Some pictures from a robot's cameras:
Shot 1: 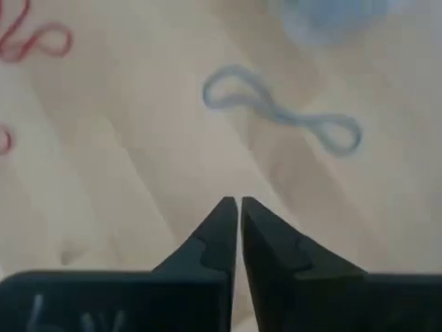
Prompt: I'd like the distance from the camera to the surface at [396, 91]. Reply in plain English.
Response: Depth: 275 millimeters.

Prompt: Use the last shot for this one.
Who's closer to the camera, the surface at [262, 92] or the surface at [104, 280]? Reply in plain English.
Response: The surface at [104, 280], it seems.

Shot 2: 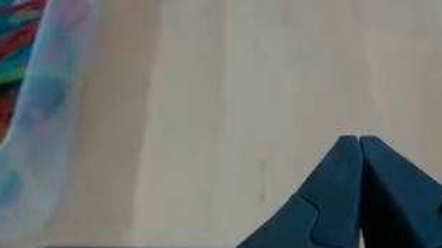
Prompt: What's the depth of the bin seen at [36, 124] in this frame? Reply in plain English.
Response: 280 millimeters, roughly.

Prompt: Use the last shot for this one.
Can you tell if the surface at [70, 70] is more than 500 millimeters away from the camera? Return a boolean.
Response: False

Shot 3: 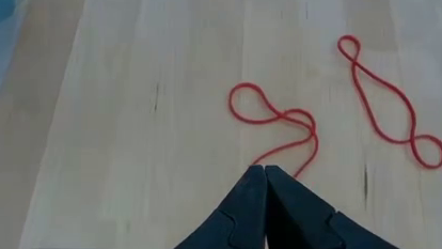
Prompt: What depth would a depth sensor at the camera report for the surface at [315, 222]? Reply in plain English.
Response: Somewhere near 69 millimeters.

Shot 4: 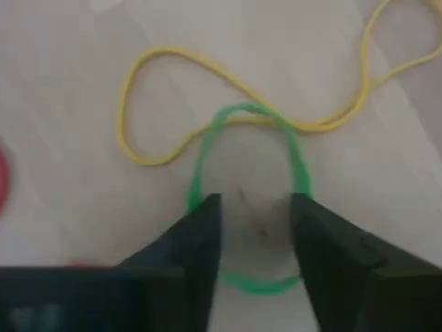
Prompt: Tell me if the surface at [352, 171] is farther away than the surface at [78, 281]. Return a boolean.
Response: True

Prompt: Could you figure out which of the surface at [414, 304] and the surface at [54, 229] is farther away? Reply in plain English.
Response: the surface at [54, 229]

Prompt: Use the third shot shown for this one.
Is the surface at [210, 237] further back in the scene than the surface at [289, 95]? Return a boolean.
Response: False

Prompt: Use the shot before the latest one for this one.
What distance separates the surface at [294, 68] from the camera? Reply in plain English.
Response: Approximately 293 millimeters.

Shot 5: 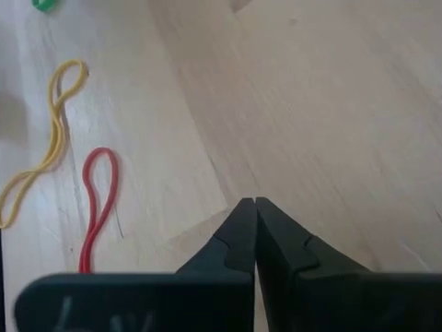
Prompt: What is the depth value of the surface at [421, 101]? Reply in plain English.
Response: I'd say 112 millimeters.

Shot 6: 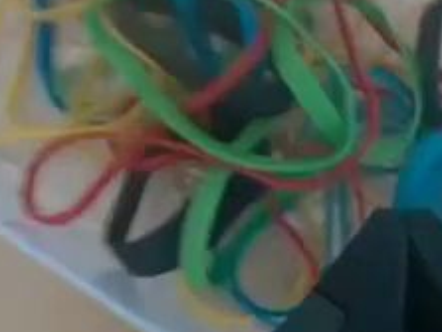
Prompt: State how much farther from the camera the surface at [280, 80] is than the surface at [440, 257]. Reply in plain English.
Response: It's 81 millimeters deeper.

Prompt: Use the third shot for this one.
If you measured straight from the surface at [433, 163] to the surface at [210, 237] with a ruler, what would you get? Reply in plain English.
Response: I'd say 271 millimeters.

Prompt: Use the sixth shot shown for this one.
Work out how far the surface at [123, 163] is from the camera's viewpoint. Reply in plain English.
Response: I'd say 176 millimeters.

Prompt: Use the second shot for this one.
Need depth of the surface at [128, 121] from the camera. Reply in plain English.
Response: That's 304 millimeters.

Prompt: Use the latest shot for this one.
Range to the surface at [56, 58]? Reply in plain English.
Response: The surface at [56, 58] sits about 210 millimeters away.

